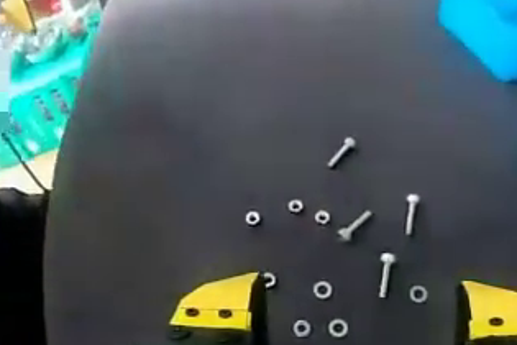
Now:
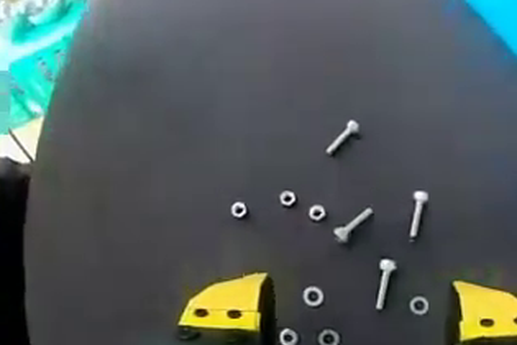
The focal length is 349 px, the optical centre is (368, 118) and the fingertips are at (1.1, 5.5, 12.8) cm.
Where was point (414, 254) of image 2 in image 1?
[412, 248]
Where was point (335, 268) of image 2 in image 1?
[341, 263]
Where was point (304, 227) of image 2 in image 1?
[312, 230]
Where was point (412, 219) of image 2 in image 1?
[407, 218]
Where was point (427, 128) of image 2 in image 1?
[416, 141]
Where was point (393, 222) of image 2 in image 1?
[391, 222]
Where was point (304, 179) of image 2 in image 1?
[309, 189]
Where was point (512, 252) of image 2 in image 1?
[501, 245]
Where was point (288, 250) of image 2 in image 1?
[298, 250]
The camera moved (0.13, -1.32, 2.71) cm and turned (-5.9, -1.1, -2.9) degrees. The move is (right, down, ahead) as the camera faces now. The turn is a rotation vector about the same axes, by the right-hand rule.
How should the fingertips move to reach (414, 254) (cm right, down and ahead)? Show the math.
In image 1: (412, 248)
Lens distortion: small
Without the rotation = (412, 248) rotated by (5.9, 1.1, 2.9) degrees = (412, 211)
Parallax in y = 211 − 254 = -43 px
Pixels from centre = 211 − 118 = 93 px
Depth = (focal length × move down − pixels from centre × move ahead) ÷ parallax = (349 × (-1.32) − 93 × 2.71) ÷ (-43) = (-460.68 − 252.03) ÷ (-43) = -712.71 ÷ (-43) = 16.6 cm
Right of the camera ≈ 2.4 cm
Down from the camera ≈ 6.9 cm
From the fingertips = (right, down, depth) − fingertips = (2.4, 6.9, 16.6) − (1.1, 5.5, 12.8) = (1.3, 1.4, 3.8) cm
Between the fingers? no
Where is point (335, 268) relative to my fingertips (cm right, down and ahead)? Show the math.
In image 1: (341, 263)
Lens distortion: large, but it mostly cancels out here
Without the rotation = (341, 263) rotated by (5.9, 1.1, 2.9) degrees = (342, 221)
Parallax in y = 221 − 268 = -47 px
Pixels from centre = 221 − 118 = 103 px
Depth = (focal length × move down − pixels from centre × move ahead) ÷ parallax = (349 × (-1.32) − 103 × 2.71) ÷ (-47) = (-460.68 − 279.13) ÷ (-47) = -739.81 ÷ (-47) = 15.7 cm
Right of the camera ≈ -1.6 cm
Down from the camera ≈ 7.2 cm
From the fingertips = (right, down, depth) − fingertips = (-1.6, 7.2, 15.7) − (1.1, 5.5, 12.8) = (-2.7, 1.7, 2.9) cm
Between the fingers? no
